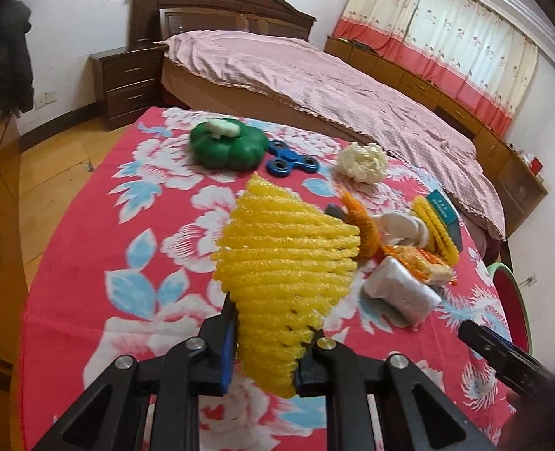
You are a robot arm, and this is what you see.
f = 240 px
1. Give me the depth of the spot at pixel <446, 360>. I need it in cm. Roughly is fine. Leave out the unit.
16
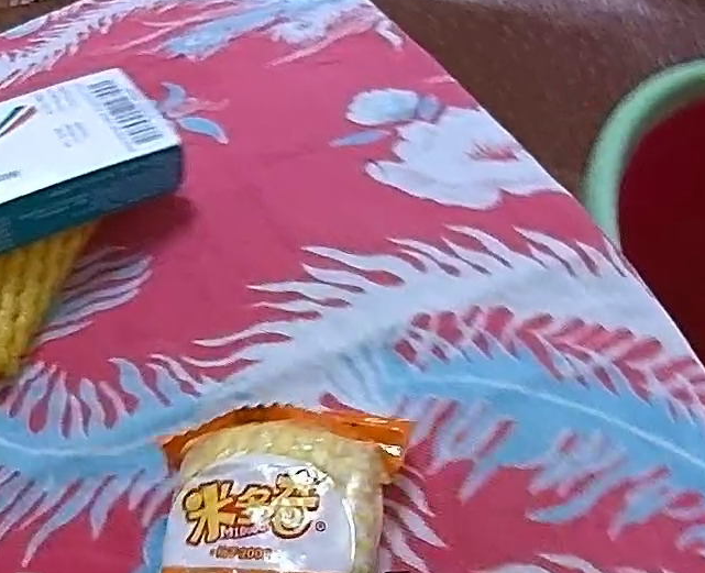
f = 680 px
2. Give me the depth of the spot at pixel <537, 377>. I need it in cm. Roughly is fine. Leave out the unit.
15
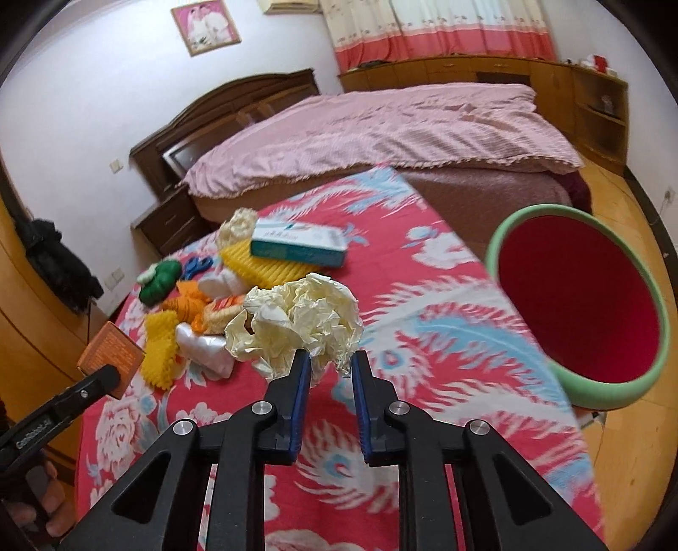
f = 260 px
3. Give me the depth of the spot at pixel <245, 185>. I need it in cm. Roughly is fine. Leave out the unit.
104
